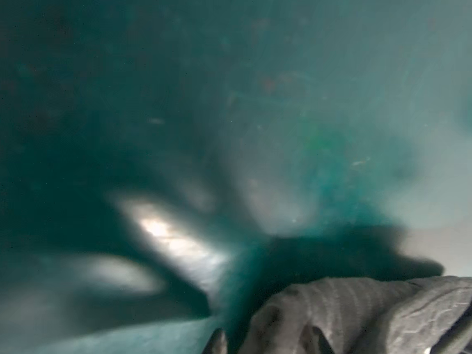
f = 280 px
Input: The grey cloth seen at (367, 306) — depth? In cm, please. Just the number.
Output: 12.3
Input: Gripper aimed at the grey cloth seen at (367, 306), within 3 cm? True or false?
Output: false
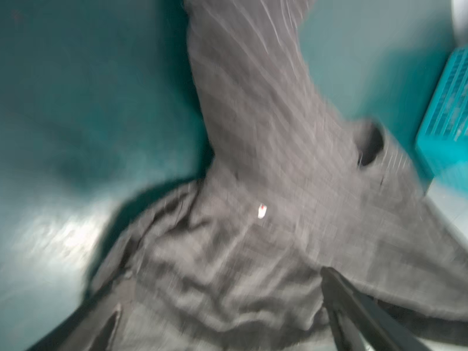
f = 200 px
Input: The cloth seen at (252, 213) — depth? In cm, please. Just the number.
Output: 17.8
